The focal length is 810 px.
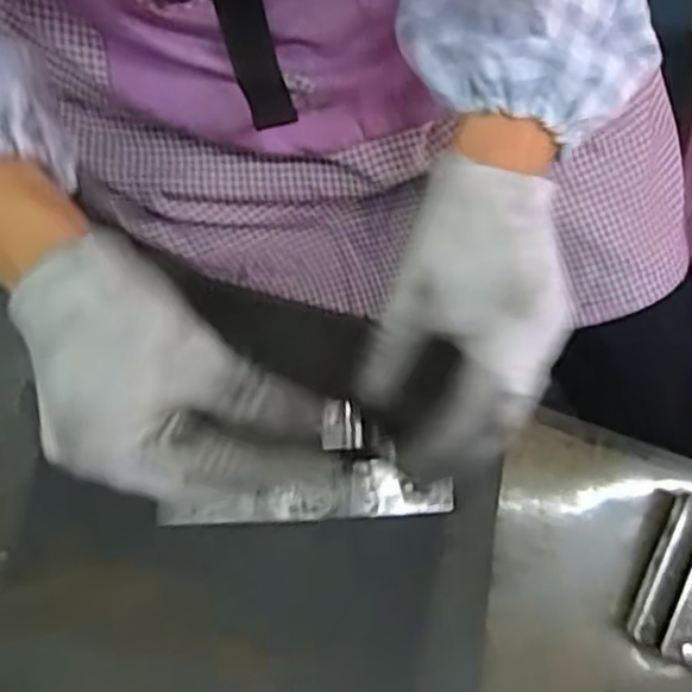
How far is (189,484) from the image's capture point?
334mm

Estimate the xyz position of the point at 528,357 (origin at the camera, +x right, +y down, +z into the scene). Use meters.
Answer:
(0.076, 0.003, 0.326)

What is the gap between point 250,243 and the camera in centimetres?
60.3

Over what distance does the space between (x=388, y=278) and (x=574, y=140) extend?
0.29m

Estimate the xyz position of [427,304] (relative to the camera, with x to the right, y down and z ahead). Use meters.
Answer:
(0.035, -0.019, 0.334)

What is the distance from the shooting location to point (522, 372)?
1.078 ft

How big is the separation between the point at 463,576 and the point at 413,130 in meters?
0.26

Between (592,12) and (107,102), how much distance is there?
29.7 centimetres

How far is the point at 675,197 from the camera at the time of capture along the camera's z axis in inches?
21.30

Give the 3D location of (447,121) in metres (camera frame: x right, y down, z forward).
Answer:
(0.065, -0.141, 0.487)

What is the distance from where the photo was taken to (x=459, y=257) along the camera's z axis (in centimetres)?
32.4

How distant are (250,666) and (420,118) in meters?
0.31

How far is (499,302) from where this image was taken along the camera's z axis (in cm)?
31.6

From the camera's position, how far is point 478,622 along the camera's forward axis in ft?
1.35

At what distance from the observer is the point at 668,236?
1.767 ft

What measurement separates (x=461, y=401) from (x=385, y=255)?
0.972 ft

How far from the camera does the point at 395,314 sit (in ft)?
1.12

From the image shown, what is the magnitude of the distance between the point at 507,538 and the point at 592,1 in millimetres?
261
